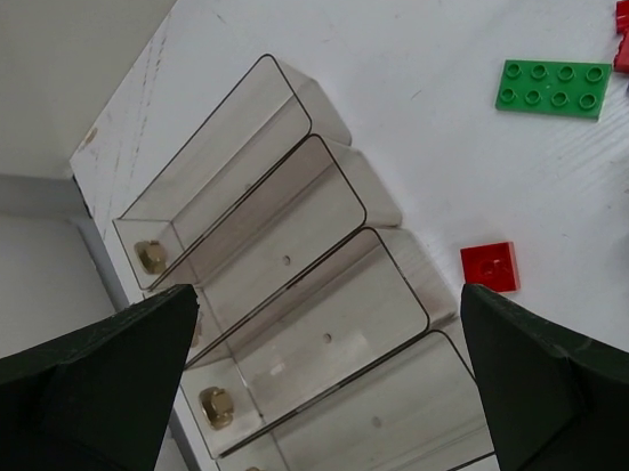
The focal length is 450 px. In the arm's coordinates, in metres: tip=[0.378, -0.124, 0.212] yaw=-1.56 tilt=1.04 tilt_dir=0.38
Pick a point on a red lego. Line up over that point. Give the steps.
Red lego: at (490, 264)
Going straight down, the gripper lands at: (476, 277)
Offset right in the image ≈ 0.014 m
Offset up in the image ≈ 0.009 m
Image right, in the arm's axes = (cos(yaw), sin(yaw)) = (cos(-1.56), sin(-1.56)) = (0.011, -1.000)
Image up, in the arm's axes = (-sin(yaw), cos(yaw)) = (1.000, 0.011)
Move = offset right · image right + offset up · image up = 0.014 · (0.011, -1.000) + 0.009 · (1.000, 0.011) = (0.009, -0.014) m
Target = tip + move = (0.378, -0.124) + (0.009, -0.014) = (0.387, -0.138) m
Distance to move = √(0.009² + (-0.014)²) = 0.017 m
Lined up to begin with (within 0.02 m)? 0.017 < 0.02, so yes
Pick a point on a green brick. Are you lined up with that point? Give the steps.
Green brick: at (565, 89)
Going straight down, the gripper lands at: (476, 277)
Offset right in the image ≈ 0.061 m
Offset up in the image ≈ 0.118 m
Image right, in the arm's axes = (cos(yaw), sin(yaw)) = (cos(-1.56), sin(-1.56)) = (0.011, -1.000)
Image up, in the arm's axes = (-sin(yaw), cos(yaw)) = (1.000, 0.011)
Move = offset right · image right + offset up · image up = 0.061 · (0.011, -1.000) + 0.118 · (1.000, 0.011) = (0.119, -0.060) m
Target = tip + move = (0.378, -0.124) + (0.119, -0.060) = (0.497, -0.184) m
Distance to move = √(0.119² + (-0.060)²) = 0.133 m
Lined up (within 0.02 m)? 0.133 ≥ 0.02, so no
